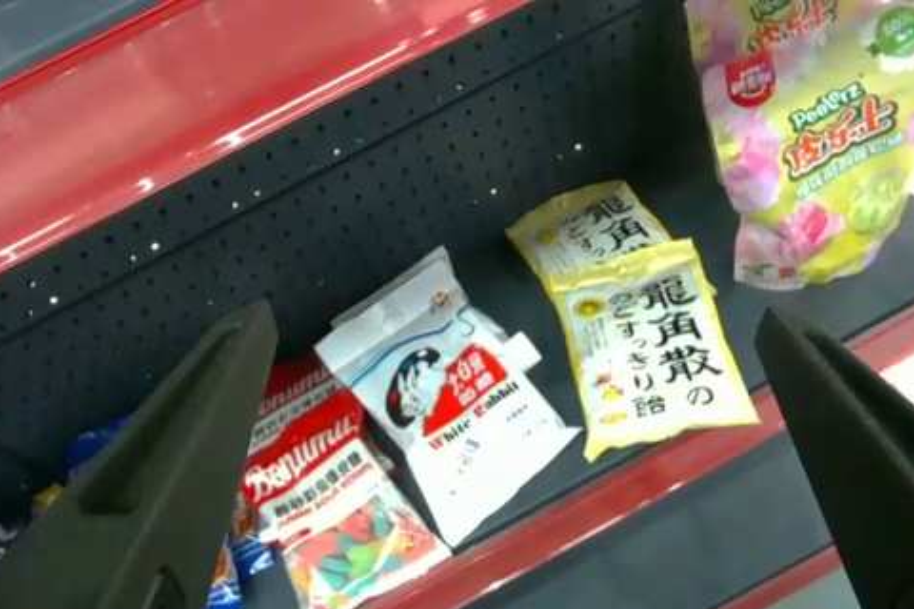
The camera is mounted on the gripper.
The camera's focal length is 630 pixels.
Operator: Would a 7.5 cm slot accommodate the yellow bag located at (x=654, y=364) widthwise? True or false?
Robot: false
